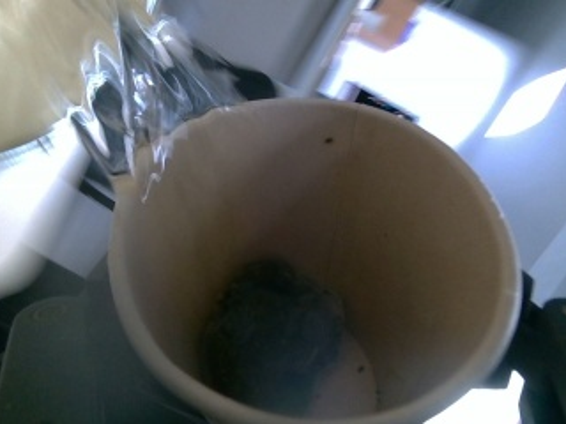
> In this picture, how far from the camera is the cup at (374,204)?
0.12 meters.
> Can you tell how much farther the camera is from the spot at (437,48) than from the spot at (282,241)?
1.68 meters.
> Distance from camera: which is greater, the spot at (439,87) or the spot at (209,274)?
The spot at (439,87).
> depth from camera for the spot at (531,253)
2.12 meters.
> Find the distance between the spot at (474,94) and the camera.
1.87 meters.
